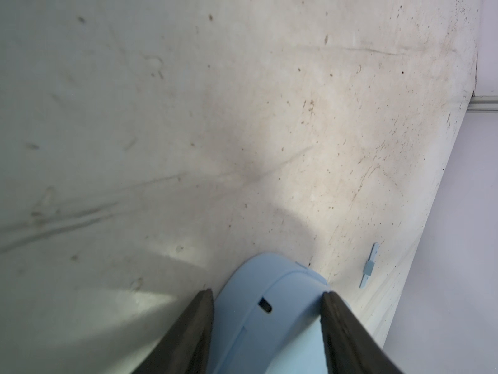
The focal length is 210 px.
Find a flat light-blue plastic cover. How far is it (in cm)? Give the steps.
Pixel: (369, 266)
Edges: (362, 288), (377, 243)
Size in pixels = √((377 − 362)² + (288 − 243)²) = 47 px
Physical size ≈ 5.8 cm
Depth = focal length × physical size / size in pixels = 210 × 5.8 / 47 = 25.9 cm
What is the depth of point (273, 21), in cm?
8.7
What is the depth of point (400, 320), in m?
0.563
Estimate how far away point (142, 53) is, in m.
0.060
